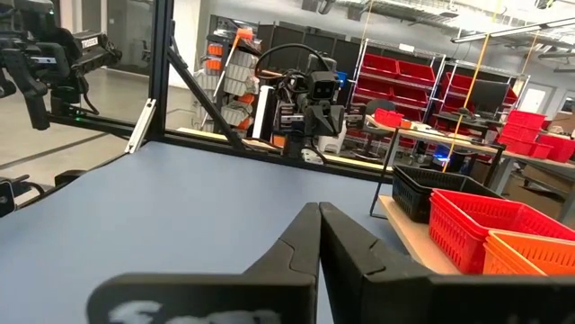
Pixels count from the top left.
How much distance separates the camera from the spot at pixel (x=393, y=92)? In cm, please. Digits only. 382.4
In this picture, how far from the camera is the spot at pixel (x=296, y=253)? In cm, please. Digits only. 6.6
What's the camera depth reading for the spot at pixel (x=349, y=304)? In cm, please. Digits only. 6.9
how far apart the spot at pixel (x=6, y=271) and the spot at pixel (x=393, y=92)
In cm, please. Digits only. 405.2
Guess how far the spot at pixel (x=214, y=48) is from the lens. In cm, please. Digits only. 251.5
